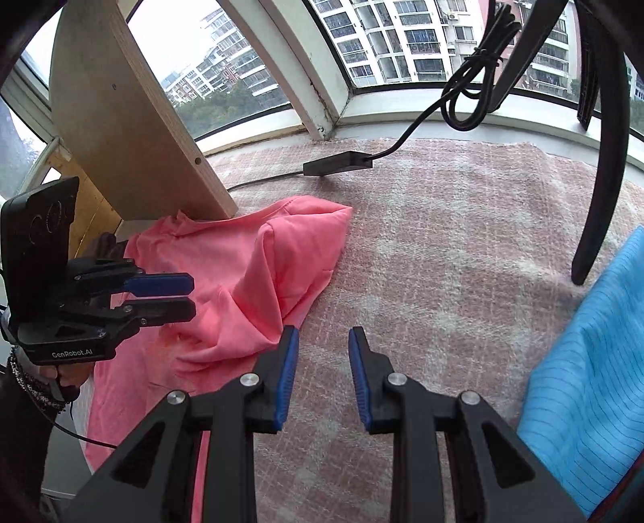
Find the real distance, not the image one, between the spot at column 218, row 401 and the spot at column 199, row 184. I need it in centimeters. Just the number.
21.8

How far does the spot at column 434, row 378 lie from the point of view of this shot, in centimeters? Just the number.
11.6

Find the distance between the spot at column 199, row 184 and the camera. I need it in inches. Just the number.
8.6

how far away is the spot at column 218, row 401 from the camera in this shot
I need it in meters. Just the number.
0.064

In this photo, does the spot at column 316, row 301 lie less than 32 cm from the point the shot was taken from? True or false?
true

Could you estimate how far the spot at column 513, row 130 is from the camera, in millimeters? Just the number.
147

